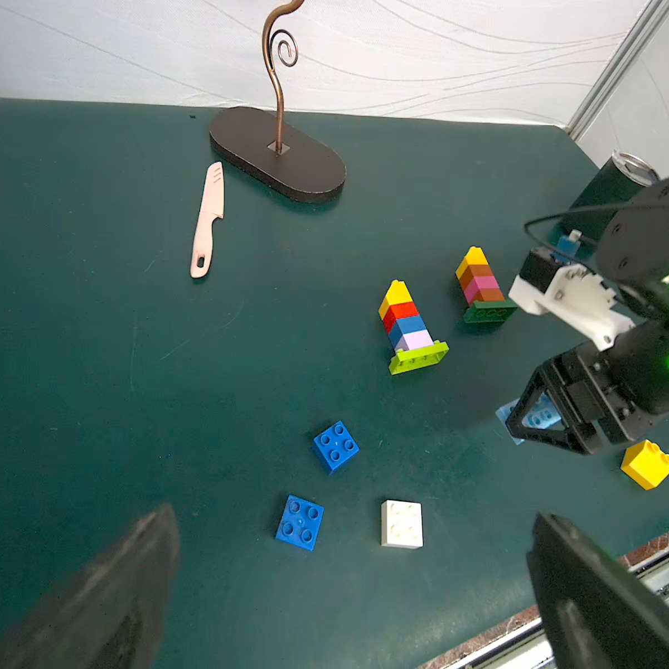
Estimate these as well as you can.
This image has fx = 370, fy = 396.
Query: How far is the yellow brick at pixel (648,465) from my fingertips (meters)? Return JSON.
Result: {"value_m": 0.445}
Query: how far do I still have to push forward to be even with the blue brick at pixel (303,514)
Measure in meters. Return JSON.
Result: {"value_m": 0.150}
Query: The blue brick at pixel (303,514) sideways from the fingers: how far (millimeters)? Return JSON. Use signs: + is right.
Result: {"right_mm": -43}
